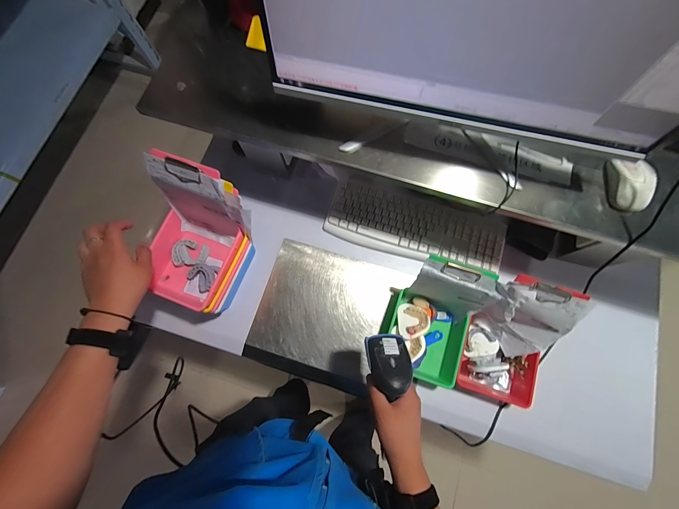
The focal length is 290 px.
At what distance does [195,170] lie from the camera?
1.503ft

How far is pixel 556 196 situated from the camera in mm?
502

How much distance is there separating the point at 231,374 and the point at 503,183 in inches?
55.37

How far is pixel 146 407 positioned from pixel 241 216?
1.217 metres

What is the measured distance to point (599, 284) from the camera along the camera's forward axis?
79.0cm

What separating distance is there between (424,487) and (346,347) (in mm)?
304

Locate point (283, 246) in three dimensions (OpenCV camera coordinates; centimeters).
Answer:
(-13.9, -2.0, 71.8)

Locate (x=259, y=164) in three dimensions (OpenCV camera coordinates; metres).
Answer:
(-0.208, -0.236, 0.761)

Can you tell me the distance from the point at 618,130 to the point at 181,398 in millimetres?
1628

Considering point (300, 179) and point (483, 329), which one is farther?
point (300, 179)

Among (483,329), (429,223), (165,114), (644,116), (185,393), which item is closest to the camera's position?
(644,116)

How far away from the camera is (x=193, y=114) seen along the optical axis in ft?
1.871

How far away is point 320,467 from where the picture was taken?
0.350 meters

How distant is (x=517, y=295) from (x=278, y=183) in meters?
0.593

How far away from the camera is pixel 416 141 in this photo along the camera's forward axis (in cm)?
52.3

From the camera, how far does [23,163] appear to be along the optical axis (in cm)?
122.1

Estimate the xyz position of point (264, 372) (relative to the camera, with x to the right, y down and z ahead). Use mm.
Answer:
(-383, 600, 1476)

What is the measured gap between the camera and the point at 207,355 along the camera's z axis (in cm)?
136.2

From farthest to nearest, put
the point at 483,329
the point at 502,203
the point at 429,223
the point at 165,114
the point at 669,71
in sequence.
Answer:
the point at 429,223
the point at 483,329
the point at 165,114
the point at 502,203
the point at 669,71

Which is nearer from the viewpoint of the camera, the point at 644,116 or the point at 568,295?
the point at 644,116

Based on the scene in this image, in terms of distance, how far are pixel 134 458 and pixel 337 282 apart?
94.3 cm

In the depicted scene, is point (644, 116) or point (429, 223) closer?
point (644, 116)

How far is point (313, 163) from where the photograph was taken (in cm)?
73.2
